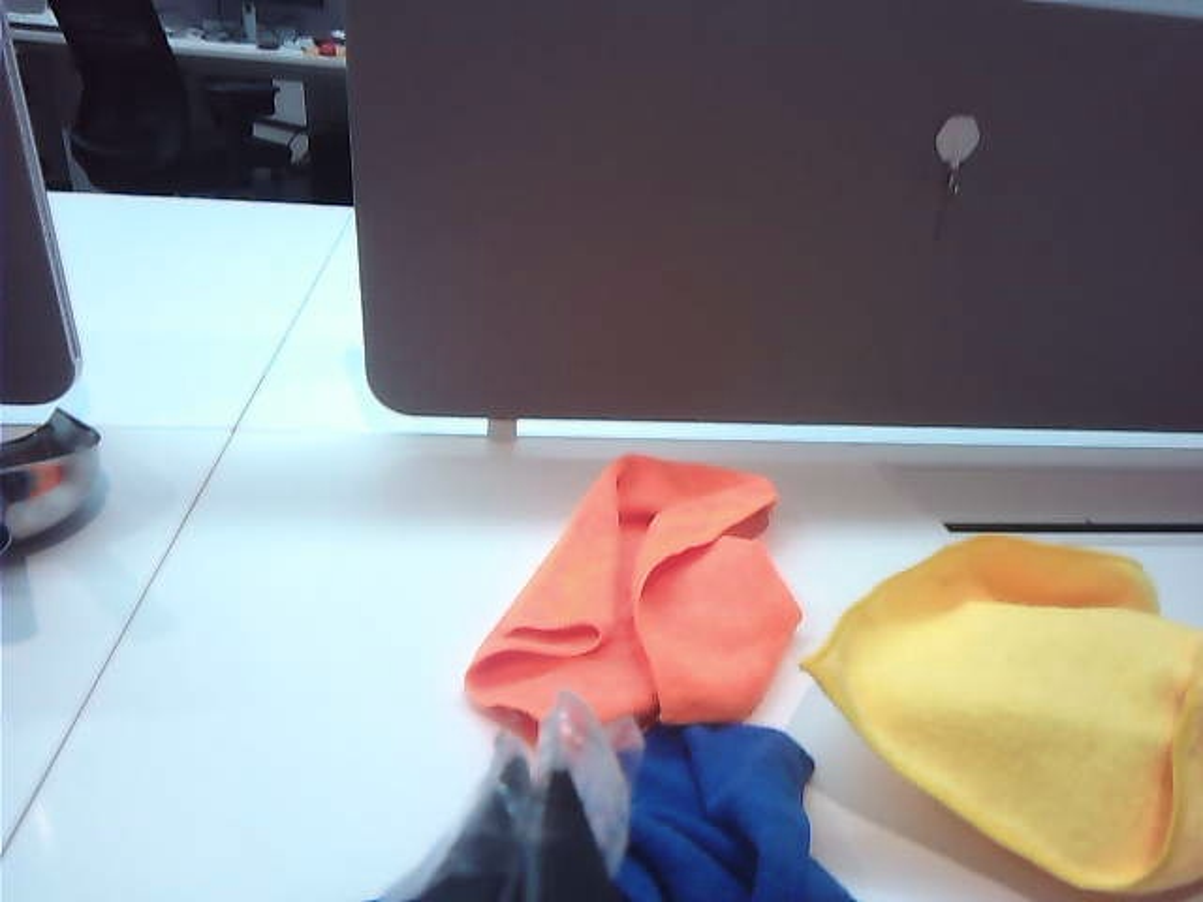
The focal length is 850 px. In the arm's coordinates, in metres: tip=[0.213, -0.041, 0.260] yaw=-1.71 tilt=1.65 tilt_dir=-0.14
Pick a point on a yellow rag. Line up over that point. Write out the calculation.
Yellow rag: at (1012, 671)
Where the gripper would land: below the image
Gap right in the image: about 0.200 m
Gap up in the image: about 0.246 m
Image right, in the arm's axes = (cos(yaw), sin(yaw)) = (cos(-1.71), sin(-1.71)) = (-0.139, -0.990)
Image up, in the arm's axes = (-sin(yaw), cos(yaw)) = (0.990, -0.139)
Move = gap right * image right + gap up * image up = 0.200 * (-0.139, -0.990) + 0.246 * (0.990, -0.139) = (0.216, -0.232) m
New position = tip + move = (0.213, -0.041) + (0.216, -0.232) = (0.429, -0.273) m
Distance to move = sqrt(0.216^2 + (-0.232)^2) = 0.317 m
Lined up to begin with (within 0.02 m)? 0.317 >= 0.02, so no
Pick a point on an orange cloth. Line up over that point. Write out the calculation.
Orange cloth: at (662, 611)
Where the gripper would land: below the image
Gap right in the image: about 0.046 m
Gap up in the image: about 0.321 m
Image right, in the arm's axes = (cos(yaw), sin(yaw)) = (cos(-1.71), sin(-1.71)) = (-0.139, -0.990)
Image up, in the arm's axes = (-sin(yaw), cos(yaw)) = (0.990, -0.139)
Move = gap right * image right + gap up * image up = 0.046 * (-0.139, -0.990) + 0.321 * (0.990, -0.139) = (0.311, -0.090) m
New position = tip + move = (0.213, -0.041) + (0.311, -0.090) = (0.524, -0.131) m
Distance to move = sqrt(0.311^2 + (-0.090)^2) = 0.324 m
Lined up to begin with (within 0.02 m)? 0.324 >= 0.02, so no
